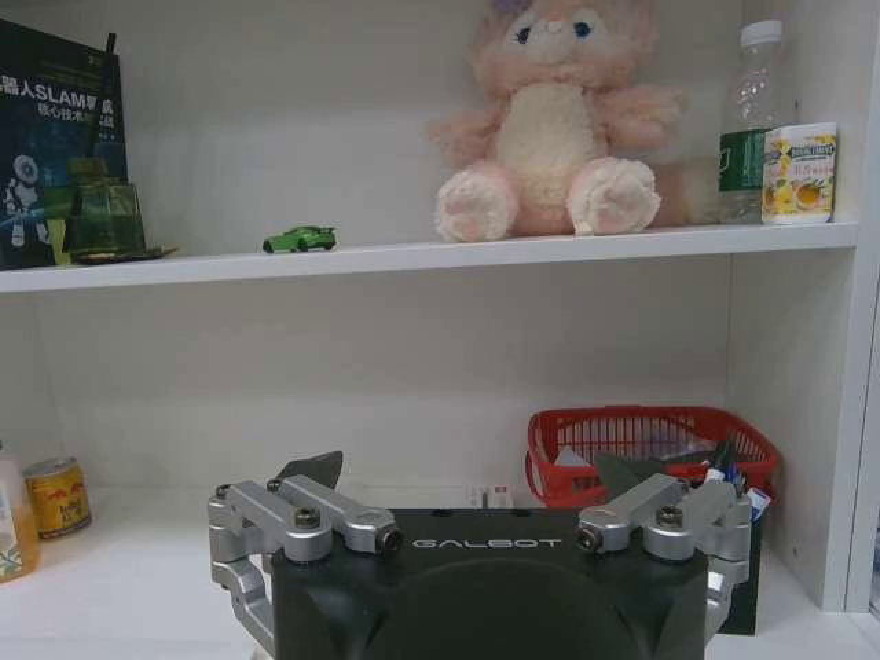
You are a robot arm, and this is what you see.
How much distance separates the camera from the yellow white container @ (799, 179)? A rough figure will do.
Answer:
The camera is 444 mm from the yellow white container @ (799, 179).
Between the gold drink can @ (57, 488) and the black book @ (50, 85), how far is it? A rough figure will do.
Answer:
It comes to 485 mm.
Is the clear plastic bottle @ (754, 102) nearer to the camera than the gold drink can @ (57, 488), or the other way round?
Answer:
The clear plastic bottle is nearer.
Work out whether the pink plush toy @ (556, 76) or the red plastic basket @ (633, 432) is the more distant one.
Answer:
The red plastic basket, by depth.
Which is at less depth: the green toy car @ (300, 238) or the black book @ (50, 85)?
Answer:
That would be the green toy car.
